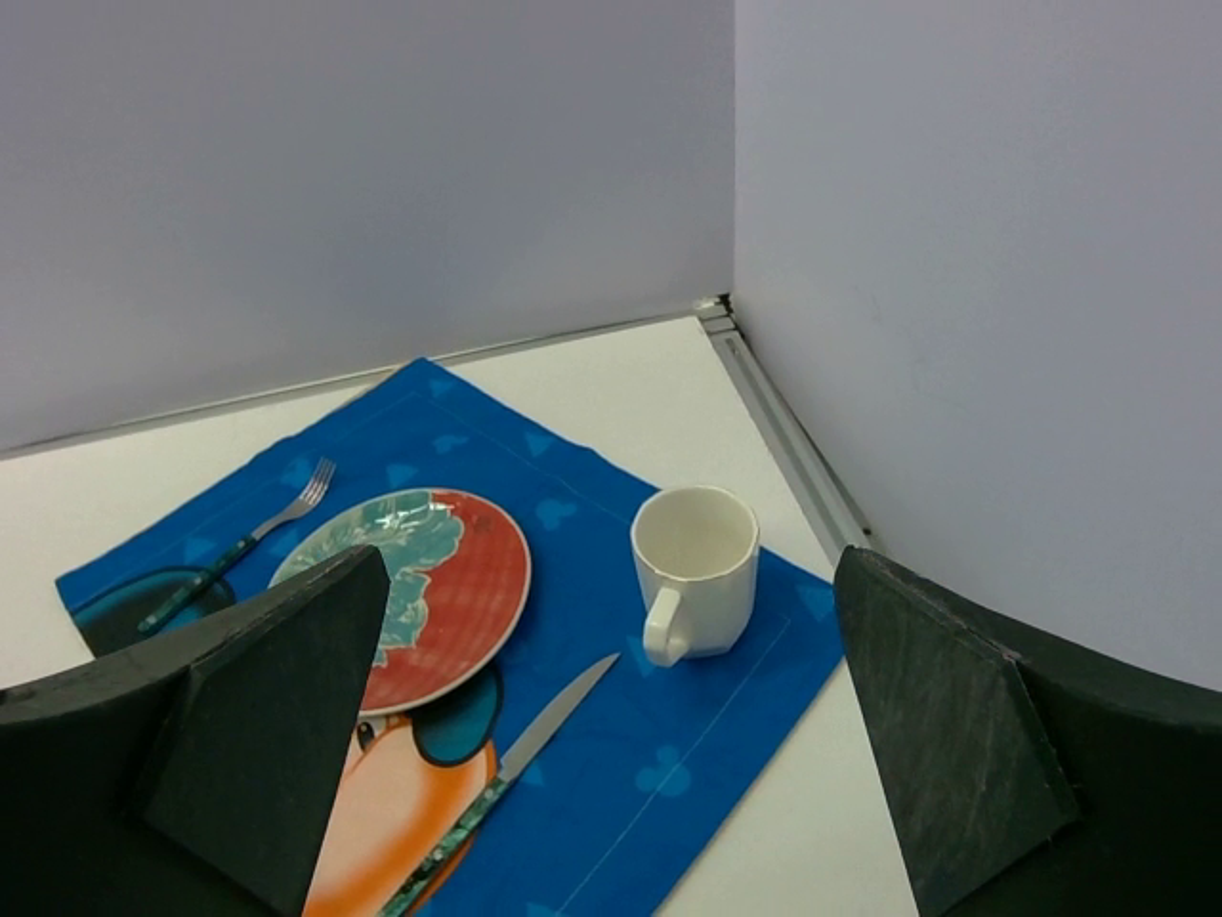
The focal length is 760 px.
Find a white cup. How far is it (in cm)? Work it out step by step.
Location: (694, 533)
Edges: (689, 488), (709, 653)
Size in pixels = √((709 − 689)² + (653 − 488)²) = 166 px
Actual size ≈ 11.4 cm
Distance from the camera = focal length × actual size / size in pixels = 760 × 11.4 / 166 = 52.2 cm
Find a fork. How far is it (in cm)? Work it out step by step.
Location: (312, 495)
Edges: (150, 633), (335, 468)
Size in pixels = √((335 − 150)² + (633 − 468)²) = 248 px
Actual size ≈ 21.0 cm
Distance from the camera = focal length × actual size / size in pixels = 760 × 21.0 / 248 = 64.4 cm
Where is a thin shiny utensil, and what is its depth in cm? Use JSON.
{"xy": [562, 705], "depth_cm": 52.6}
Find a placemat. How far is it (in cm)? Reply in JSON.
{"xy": [631, 791], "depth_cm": 47.8}
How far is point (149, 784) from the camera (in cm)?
7.6
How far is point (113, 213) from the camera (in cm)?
70.8
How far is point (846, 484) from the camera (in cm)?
69.8
